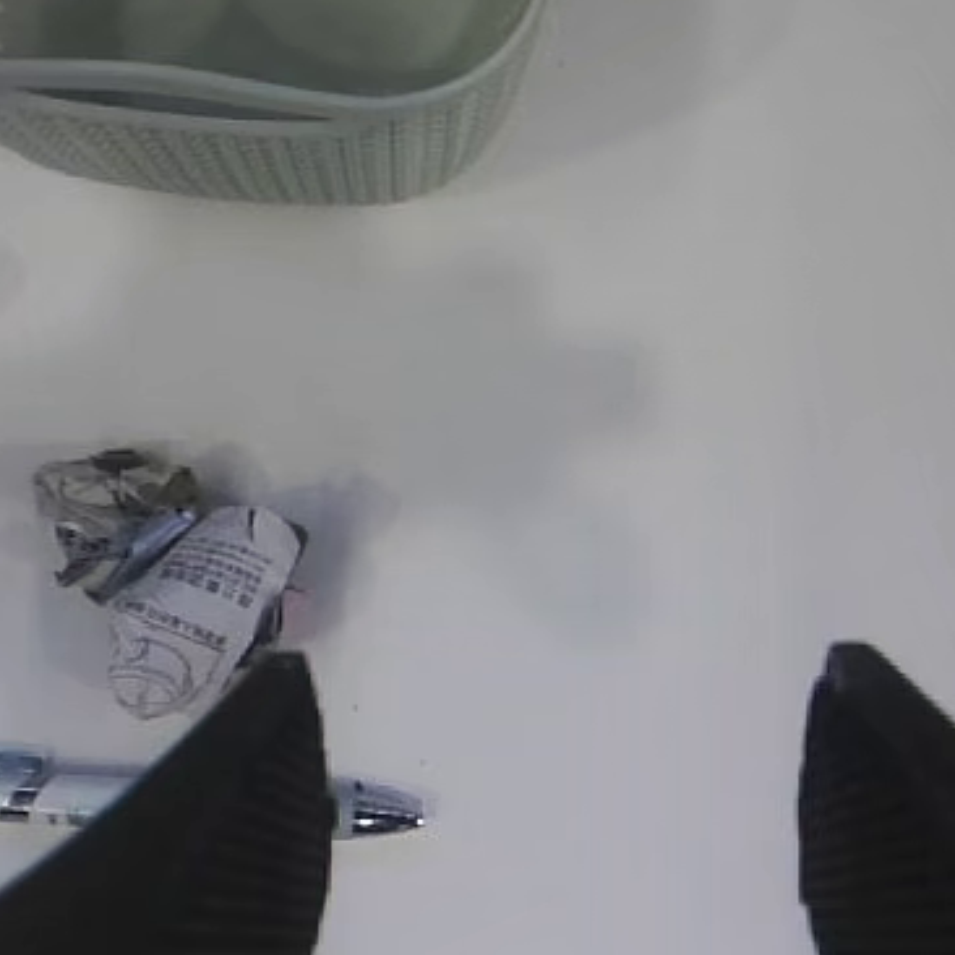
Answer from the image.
Determine the left-right offset of the paper located at (163, 570) from the fingertips. left by 8.9cm
